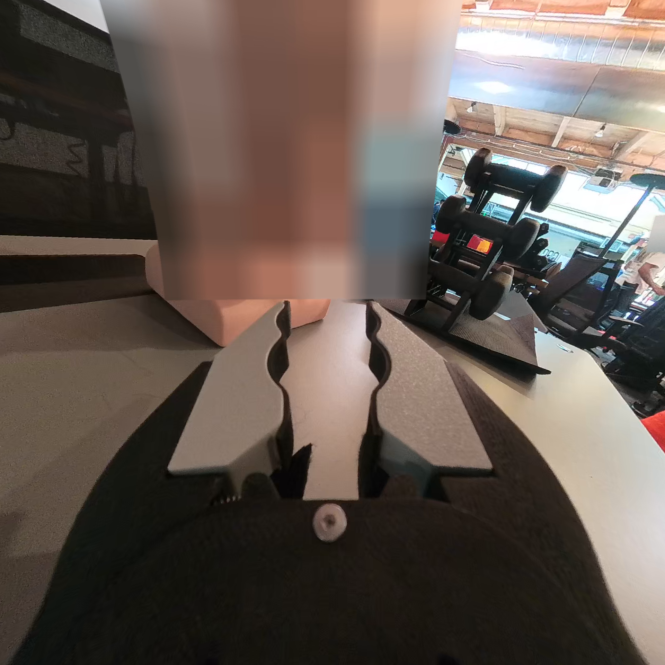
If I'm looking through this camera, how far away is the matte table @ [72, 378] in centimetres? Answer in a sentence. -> The depth of the matte table @ [72, 378] is 18.8 cm.
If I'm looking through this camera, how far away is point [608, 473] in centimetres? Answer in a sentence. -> The depth of point [608, 473] is 28.1 cm.
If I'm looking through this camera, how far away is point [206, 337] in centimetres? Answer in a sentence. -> The depth of point [206, 337] is 27.3 cm.
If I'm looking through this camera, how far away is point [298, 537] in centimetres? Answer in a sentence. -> The depth of point [298, 537] is 4.8 cm.
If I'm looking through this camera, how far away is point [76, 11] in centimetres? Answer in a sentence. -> The depth of point [76, 11] is 193.6 cm.
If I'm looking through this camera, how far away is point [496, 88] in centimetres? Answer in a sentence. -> The depth of point [496, 88] is 344.0 cm.
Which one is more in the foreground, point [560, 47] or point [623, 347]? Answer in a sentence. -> Comparing point [560, 47] with point [623, 347], the nearer to the camera is point [623, 347].
